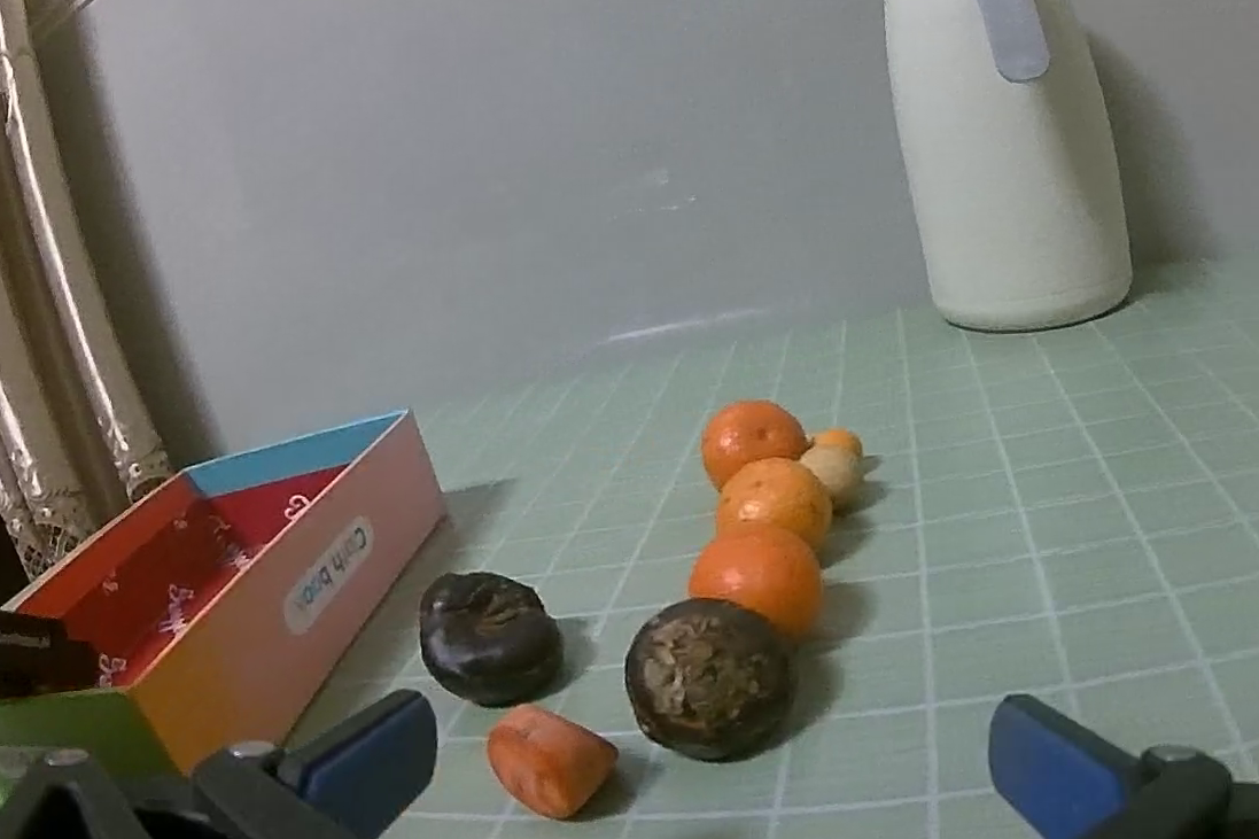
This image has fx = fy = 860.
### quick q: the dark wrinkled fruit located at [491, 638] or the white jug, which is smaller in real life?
the dark wrinkled fruit

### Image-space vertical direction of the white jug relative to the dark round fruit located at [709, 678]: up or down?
up

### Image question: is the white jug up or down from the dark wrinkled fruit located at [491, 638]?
up

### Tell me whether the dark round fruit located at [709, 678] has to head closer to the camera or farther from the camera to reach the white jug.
farther

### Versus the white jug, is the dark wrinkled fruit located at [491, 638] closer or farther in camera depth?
closer

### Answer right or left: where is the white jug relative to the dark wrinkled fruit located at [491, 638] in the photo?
right

